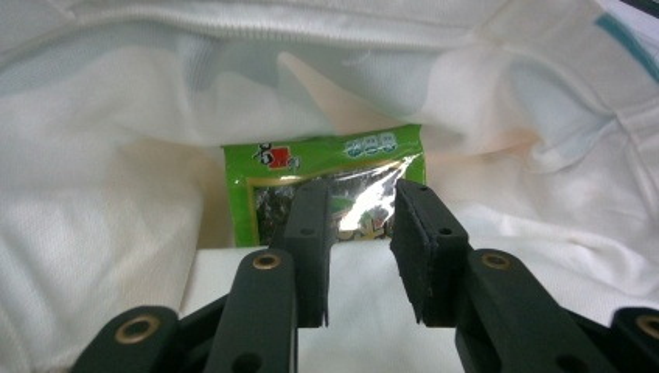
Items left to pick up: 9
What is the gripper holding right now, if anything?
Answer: The gripper's jaws are open and don't appear to be holding anything.
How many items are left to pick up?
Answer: There are 9 items left to pick up.
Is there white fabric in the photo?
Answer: Yes, there is
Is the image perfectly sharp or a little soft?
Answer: A little soft
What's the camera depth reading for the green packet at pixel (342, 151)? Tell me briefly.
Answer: 0.189 metres, roughly.
